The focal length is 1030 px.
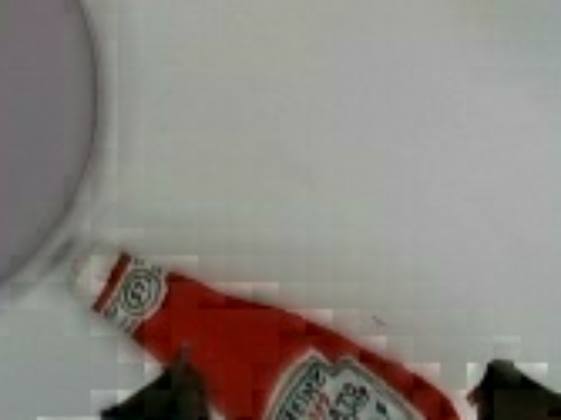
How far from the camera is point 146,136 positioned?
545mm

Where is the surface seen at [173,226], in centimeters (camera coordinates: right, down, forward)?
(-5.6, 0.9, 54.4)

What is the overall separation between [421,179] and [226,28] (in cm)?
13.1

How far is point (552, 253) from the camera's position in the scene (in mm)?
569

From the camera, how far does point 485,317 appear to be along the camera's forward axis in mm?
562

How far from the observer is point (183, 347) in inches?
20.36

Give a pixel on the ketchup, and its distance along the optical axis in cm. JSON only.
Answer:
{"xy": [273, 388], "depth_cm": 51.5}

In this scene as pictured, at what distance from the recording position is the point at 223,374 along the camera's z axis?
516 millimetres

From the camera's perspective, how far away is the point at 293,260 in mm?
551

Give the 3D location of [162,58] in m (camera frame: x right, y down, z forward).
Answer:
(-0.062, -0.081, 0.549)

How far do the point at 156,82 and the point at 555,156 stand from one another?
0.705ft

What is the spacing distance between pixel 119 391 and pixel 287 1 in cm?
22.5

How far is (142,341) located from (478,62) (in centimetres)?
23.2

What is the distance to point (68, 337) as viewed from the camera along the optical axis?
1.748ft

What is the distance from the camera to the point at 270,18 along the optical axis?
0.557m
